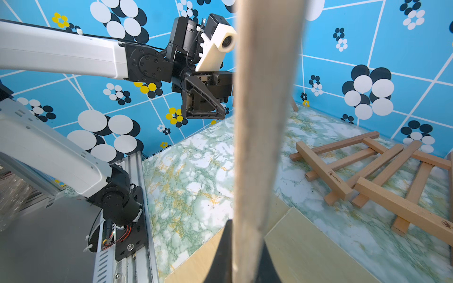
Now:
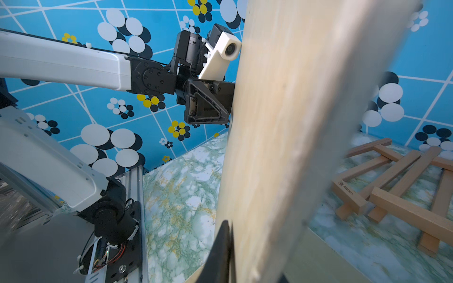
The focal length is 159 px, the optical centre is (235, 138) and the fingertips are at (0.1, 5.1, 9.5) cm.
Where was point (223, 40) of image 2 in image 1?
[220, 33]
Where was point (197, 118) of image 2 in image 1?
[194, 112]
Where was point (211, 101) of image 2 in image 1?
[207, 98]
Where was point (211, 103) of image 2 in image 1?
[207, 100]
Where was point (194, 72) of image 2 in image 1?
[191, 61]
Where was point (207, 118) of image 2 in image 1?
[204, 113]
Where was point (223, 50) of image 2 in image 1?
[220, 44]
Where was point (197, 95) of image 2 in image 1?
[193, 91]
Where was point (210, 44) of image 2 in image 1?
[206, 35]
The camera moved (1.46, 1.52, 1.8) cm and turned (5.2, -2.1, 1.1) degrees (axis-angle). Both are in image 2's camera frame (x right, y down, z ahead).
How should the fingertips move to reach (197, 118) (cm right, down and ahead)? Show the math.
Same point in image 1: (194, 112)
Lens distortion: small
Corrected for the turn = (194, 112) rotated by (-5.2, 2.1, -1.1) degrees = (200, 128)
Shift in y = 128 - 118 = 10 px
Pixels from centre = 128 - 138 = -10 px
Depth = (focal length · move down - pixels from centre · move ahead) / shift = (159 · 1.52 - (-10) · 1.8) / 10 = (241.68 - (-18)) / 10 = 259.68 / 10 = 26.0 cm
Right of the camera = (x - centre x) · depth / focal length = (197 - 235) · 26.0 / 159 = -6.2 cm
Down from the camera = (y - centre y) · depth / focal length = (118 - 138) · 26.0 / 159 = -3.3 cm
From the fingertips = (right, down, depth) - fingertips = (-6.2, -3.3, 26.0) - (0.1, 5.1, 9.5) = (-6.3, -8.4, 16.5) cm
If I closed now, would that point be between the fingertips? no
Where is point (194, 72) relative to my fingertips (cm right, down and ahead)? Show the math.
Same point in image 1: (191, 61)
Lens distortion: small
Corrected for the turn = (191, 61) rotated by (-5.2, 2.1, -1.1) degrees = (197, 79)
Shift in y = 79 - 72 = 7 px, too small to triangulate
Depth by eye ≈ 29.4 cm
Right of the camera ≈ -7.5 cm
Down from the camera ≈ -11.4 cm
From the fingertips = (right, down, depth) - fingertips = (-7.5, -11.4, 29.4) - (0.1, 5.1, 9.5) = (-7.6, -16.5, 19.9) cm
If I closed now, would that point be between the fingertips? no
